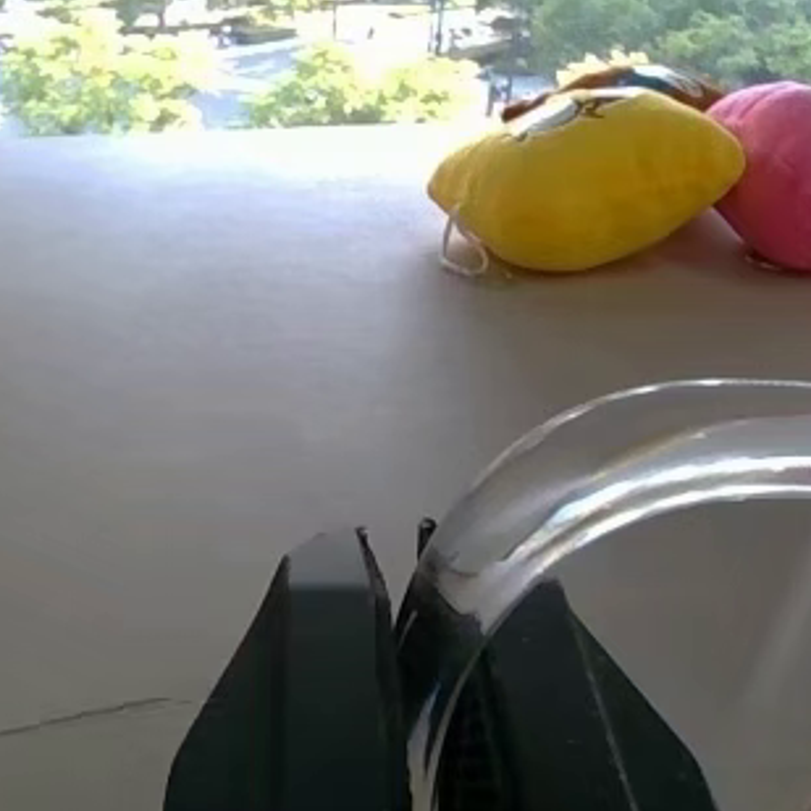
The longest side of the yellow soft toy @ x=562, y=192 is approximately 3 in.
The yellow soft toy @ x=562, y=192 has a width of 2 in.
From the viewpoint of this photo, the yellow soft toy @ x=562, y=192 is 13 in away.
